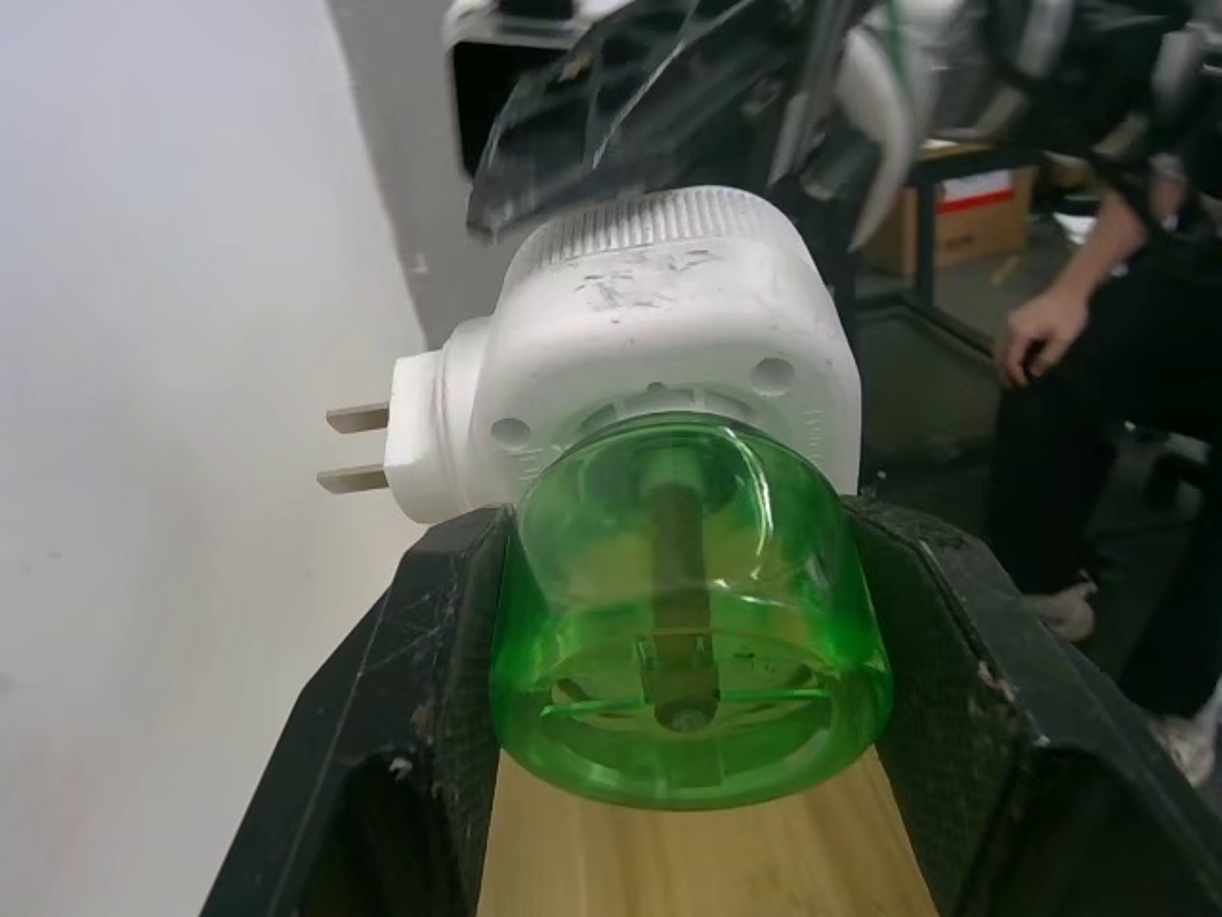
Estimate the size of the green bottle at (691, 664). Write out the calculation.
Actual span ≈ 4.5 cm
Edges: (691, 413), (691, 809)
Span in the image = 809 - 413 = 396 px
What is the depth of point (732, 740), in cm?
8.2
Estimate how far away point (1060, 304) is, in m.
0.892
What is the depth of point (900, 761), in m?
0.077
